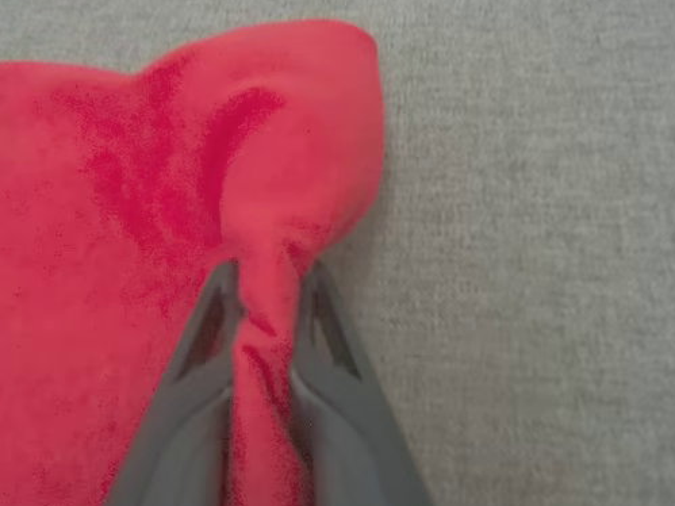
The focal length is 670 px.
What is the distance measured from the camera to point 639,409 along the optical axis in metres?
0.108

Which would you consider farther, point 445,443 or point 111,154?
point 111,154

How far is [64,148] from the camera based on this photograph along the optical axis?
0.453 ft

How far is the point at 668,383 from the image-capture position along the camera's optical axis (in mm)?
110

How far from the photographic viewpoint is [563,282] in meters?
0.121

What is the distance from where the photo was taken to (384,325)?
0.398ft

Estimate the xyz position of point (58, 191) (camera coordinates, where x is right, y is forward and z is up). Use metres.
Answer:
(-0.058, 0.134, 0.013)

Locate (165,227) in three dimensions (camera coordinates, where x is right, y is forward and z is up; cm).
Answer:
(-3.3, 12.7, 0.5)

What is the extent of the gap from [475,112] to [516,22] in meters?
0.031

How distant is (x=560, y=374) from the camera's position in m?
0.113

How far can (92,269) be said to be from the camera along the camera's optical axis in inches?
4.91

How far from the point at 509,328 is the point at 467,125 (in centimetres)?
4.8

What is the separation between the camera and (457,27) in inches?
6.39

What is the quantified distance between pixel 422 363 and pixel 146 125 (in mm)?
73

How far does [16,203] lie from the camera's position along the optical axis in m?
0.134

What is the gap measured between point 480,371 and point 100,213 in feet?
0.259

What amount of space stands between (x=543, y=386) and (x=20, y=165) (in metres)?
0.112

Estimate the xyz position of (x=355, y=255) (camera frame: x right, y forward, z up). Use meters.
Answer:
(0.003, 0.130, 0.000)

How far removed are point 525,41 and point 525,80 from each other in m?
0.013
